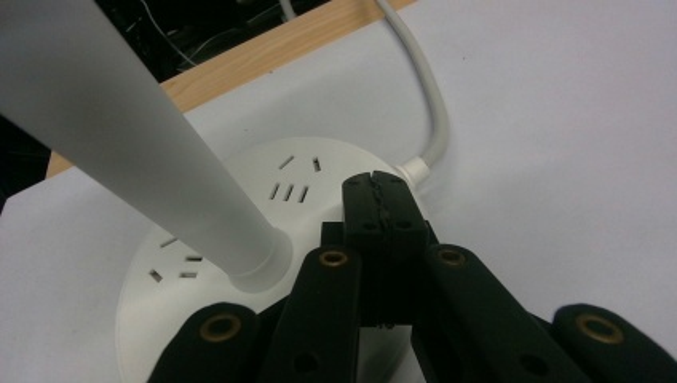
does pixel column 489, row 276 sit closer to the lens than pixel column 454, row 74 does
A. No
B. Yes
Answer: B
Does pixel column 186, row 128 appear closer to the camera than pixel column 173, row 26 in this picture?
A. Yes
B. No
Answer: A
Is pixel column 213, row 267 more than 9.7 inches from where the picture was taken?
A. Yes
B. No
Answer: B
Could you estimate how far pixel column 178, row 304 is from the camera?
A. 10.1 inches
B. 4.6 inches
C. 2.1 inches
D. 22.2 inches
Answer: B
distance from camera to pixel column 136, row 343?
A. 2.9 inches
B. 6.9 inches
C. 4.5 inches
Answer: C
